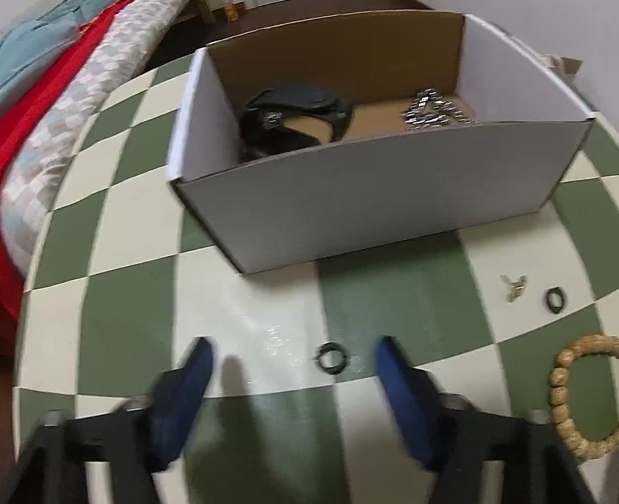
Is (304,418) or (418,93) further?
(418,93)

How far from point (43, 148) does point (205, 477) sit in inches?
15.77

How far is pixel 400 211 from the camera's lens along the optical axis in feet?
0.401

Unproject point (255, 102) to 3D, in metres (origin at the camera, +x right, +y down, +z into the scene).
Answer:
(-0.027, -0.076, 0.141)

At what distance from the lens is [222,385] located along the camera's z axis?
12.4 cm

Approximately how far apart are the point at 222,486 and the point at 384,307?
109mm

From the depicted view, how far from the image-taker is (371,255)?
0.144 meters

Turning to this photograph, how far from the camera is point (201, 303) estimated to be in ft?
0.474

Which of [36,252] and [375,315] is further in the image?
[36,252]

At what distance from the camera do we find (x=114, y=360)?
0.441 feet

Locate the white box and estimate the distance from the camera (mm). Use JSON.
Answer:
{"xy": [372, 201], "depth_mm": 113}

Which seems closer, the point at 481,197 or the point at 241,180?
the point at 241,180

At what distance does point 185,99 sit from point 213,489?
0.171 metres

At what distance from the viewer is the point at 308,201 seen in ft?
0.350

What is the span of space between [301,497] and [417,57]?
25.4 cm

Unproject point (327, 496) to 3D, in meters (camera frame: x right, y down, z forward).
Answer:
(0.009, 0.099, 0.095)

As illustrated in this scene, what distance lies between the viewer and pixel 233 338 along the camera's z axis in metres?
0.134

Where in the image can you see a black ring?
(332, 356)

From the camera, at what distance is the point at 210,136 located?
0.418ft
